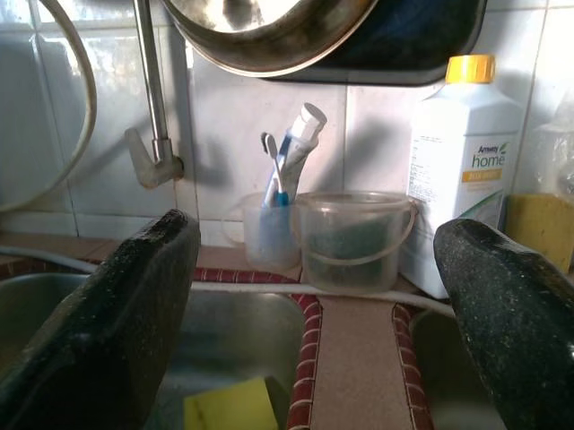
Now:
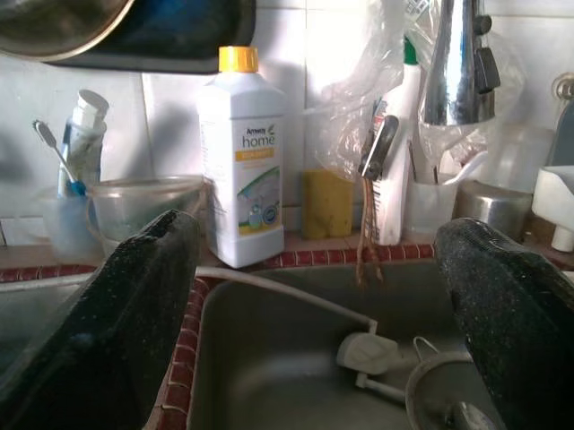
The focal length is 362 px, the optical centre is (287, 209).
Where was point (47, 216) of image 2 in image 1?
[248, 222]
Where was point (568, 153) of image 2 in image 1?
out of view
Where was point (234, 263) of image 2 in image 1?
[437, 293]
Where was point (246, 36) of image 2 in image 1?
[471, 43]
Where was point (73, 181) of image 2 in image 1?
[281, 191]
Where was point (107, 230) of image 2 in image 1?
[315, 244]
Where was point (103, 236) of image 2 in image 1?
[308, 249]
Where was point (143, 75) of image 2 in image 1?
[349, 88]
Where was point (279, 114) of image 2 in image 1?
[514, 131]
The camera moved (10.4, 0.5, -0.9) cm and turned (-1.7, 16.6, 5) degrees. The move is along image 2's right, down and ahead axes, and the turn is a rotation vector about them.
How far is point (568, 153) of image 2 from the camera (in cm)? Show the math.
Match in image 1: out of view, so can't triangulate
Estimated depth ≈ 46.1 cm
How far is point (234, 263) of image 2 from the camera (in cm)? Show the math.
Match in image 1: (437, 293)
Lens distortion: small
With the camera's turn undone = (437, 293) rotated by (1.7, -16.6, -5) degrees = (330, 268)
Disparity in x = 330 - 234 = 96 px
Pixels from centre = 330 - 287 = 43 px
Depth = (focal length * move right - pixels from centre * move ahead) / disparity = (362 * 10.4 - 43 * (-0.9)) / 96 = (3764.8 - (-38.7)) / 96 = 3803.5 / 96 = 39.6 cm
